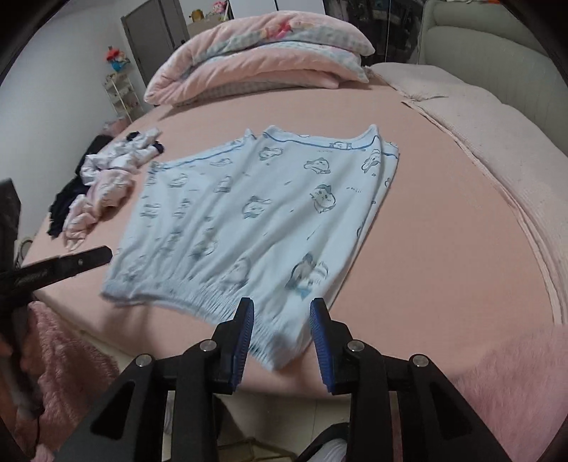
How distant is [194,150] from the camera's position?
1.538 feet

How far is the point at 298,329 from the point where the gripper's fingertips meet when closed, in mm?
60

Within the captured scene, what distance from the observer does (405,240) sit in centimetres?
22.1

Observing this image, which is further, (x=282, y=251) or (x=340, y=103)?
(x=340, y=103)

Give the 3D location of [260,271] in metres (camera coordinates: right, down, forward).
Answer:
(-0.024, 0.027, 0.220)

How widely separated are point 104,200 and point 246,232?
0.348 metres

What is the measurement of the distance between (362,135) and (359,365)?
384 millimetres

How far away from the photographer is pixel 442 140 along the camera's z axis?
335 millimetres

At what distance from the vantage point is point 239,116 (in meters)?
0.547

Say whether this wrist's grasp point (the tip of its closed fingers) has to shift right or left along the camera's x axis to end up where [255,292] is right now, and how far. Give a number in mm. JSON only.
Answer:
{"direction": "left", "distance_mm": 28}

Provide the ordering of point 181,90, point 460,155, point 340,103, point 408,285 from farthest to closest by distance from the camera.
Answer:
point 181,90 → point 340,103 → point 460,155 → point 408,285

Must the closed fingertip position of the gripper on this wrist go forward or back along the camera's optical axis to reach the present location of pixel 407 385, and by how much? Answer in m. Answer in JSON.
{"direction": "back", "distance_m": 0.072}

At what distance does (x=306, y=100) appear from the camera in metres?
0.542

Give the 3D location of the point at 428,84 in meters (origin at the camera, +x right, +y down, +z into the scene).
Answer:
(0.491, -0.544, 0.464)

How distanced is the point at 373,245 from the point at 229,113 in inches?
24.22

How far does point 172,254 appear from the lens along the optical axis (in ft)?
0.835

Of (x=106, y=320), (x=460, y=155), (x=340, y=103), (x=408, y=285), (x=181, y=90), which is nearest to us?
(x=408, y=285)

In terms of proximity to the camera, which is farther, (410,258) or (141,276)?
(141,276)

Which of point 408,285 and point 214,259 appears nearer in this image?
point 408,285

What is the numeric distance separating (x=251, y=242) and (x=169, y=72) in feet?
3.204

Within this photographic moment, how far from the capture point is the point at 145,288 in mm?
235

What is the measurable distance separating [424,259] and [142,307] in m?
0.345

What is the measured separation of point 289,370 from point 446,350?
14.7 centimetres

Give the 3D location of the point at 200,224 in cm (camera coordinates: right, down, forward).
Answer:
(-10.9, -2.7, 27.2)

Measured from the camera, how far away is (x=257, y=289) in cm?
20.7

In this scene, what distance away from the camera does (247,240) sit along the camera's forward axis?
243 millimetres

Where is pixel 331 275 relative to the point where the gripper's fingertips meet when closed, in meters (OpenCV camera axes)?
(0.045, -0.007, 0.077)
